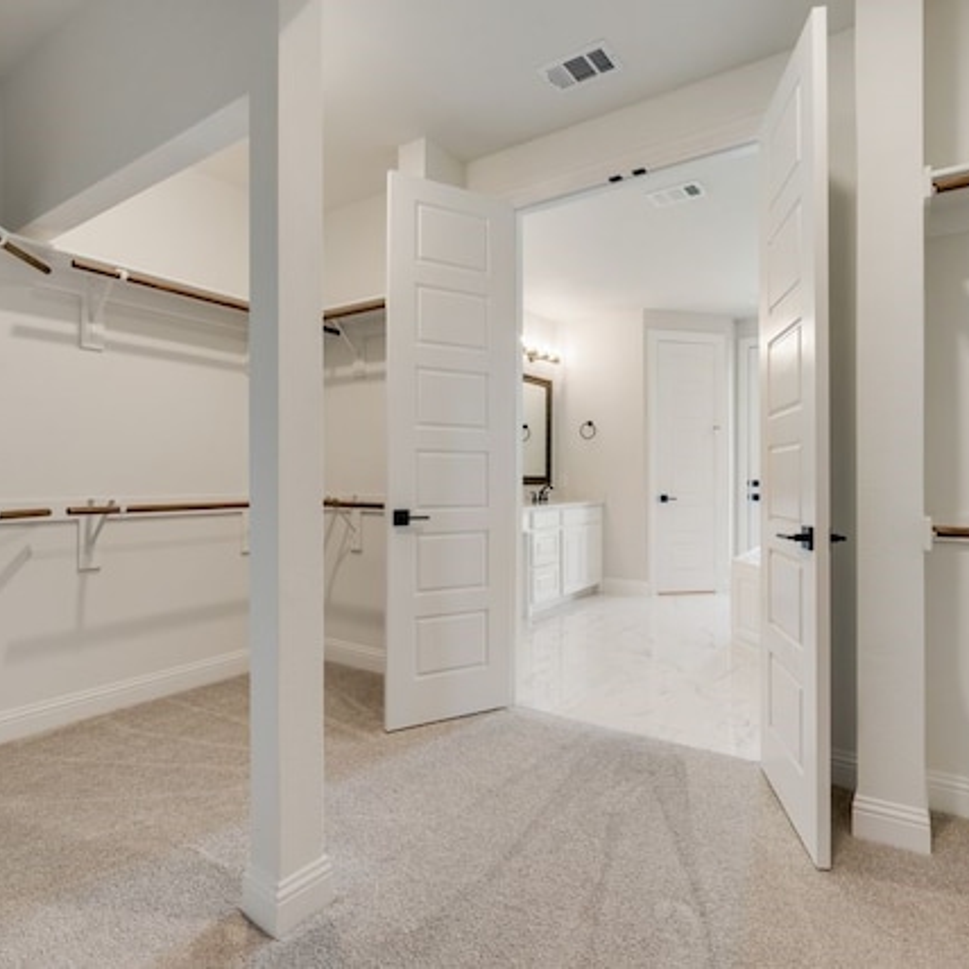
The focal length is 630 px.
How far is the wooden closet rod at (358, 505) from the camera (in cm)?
344.7
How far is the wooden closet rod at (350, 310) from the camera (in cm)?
322.7
